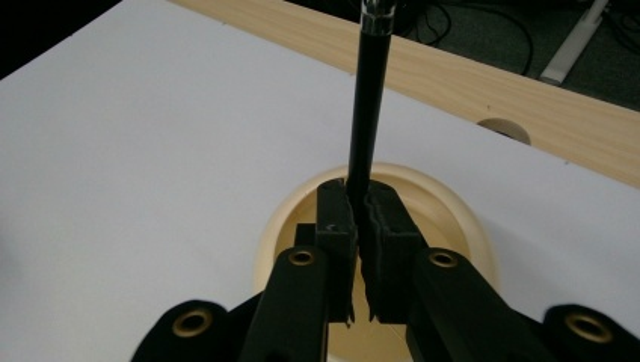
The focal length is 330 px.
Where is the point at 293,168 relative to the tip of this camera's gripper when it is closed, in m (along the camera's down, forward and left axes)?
(-0.017, 0.161, 0.030)

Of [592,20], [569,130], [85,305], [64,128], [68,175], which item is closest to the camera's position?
[85,305]

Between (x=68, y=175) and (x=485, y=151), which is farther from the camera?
(x=68, y=175)

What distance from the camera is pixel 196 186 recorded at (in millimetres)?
284

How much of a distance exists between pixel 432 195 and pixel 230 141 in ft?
0.696

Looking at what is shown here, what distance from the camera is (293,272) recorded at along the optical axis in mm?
66

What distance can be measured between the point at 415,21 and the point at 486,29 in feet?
0.895

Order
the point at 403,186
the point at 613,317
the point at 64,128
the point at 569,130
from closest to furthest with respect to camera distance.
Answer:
1. the point at 403,186
2. the point at 613,317
3. the point at 569,130
4. the point at 64,128

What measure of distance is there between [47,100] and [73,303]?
0.916 feet

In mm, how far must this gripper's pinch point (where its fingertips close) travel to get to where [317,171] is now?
157

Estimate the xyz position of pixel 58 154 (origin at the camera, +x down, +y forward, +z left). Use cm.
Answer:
(-2.7, 34.1, 27.4)

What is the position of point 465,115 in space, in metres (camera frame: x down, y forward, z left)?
(-0.061, 0.303, -0.135)

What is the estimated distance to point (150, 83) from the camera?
0.373 metres

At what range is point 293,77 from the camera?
0.331 meters

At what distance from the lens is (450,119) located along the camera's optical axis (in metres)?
0.276

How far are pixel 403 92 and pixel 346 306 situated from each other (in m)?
0.290

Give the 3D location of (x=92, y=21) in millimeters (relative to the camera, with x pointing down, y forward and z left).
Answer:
(-232, 474, 330)

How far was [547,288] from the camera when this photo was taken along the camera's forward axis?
20.0 centimetres

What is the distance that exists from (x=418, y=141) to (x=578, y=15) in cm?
139.0

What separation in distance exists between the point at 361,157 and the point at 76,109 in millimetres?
416

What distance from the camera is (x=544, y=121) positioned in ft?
0.938

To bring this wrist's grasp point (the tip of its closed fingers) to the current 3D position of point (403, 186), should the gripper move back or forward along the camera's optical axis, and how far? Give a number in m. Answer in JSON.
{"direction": "forward", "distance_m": 0.040}

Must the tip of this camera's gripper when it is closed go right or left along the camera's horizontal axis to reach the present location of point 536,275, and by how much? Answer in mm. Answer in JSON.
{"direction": "right", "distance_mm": 128}

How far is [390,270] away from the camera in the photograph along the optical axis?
0.074 meters

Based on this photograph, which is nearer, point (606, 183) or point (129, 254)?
point (606, 183)

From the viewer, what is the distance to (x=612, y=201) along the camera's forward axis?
21.9cm

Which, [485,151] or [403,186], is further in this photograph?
[485,151]
